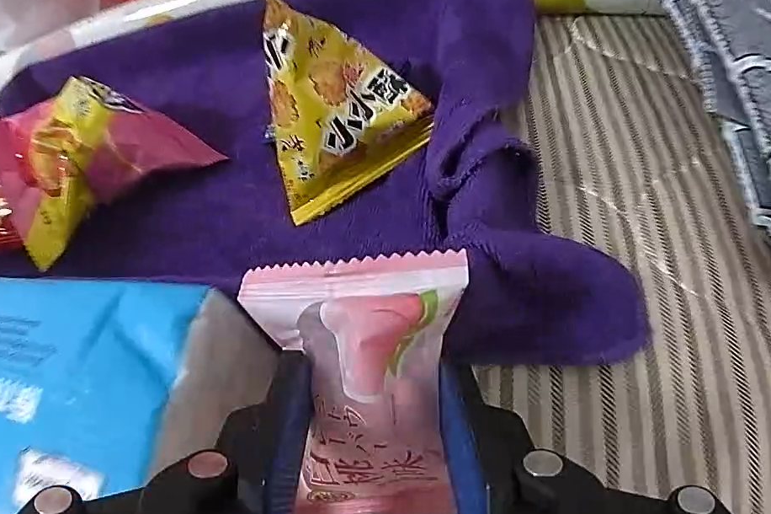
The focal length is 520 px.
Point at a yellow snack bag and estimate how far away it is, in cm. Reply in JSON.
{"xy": [349, 119], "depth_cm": 18.5}
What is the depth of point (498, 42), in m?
0.225
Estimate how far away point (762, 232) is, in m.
0.163
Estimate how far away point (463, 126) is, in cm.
16.5
